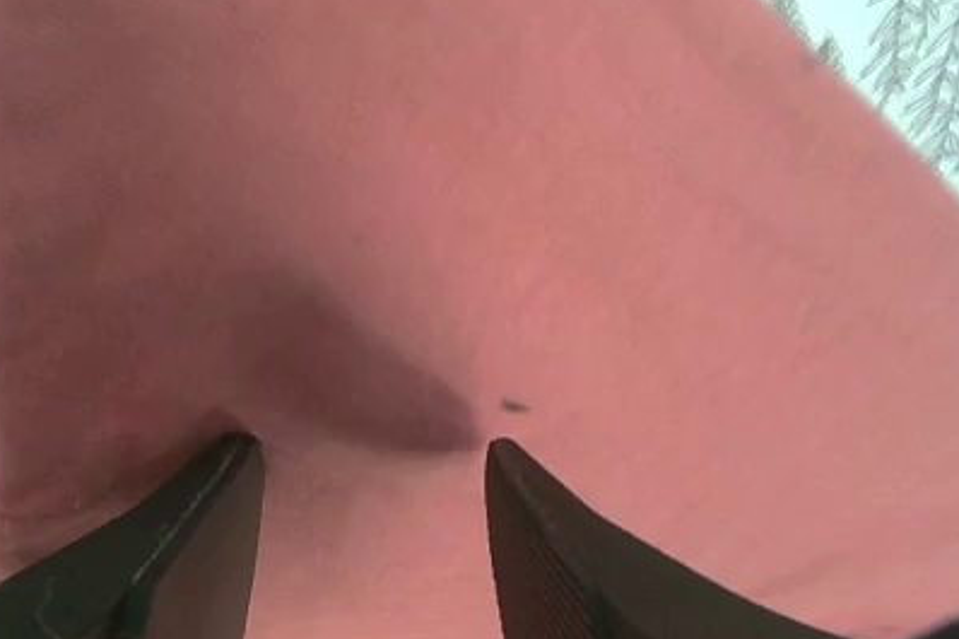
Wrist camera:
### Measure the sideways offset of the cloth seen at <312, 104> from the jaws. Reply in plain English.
0.6 centimeters to the left or so.

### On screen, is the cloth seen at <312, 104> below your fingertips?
No.

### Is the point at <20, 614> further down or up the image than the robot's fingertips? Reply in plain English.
The point at <20, 614> is further down in the image.

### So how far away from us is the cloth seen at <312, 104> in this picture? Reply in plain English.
Close to 12.2 centimeters.

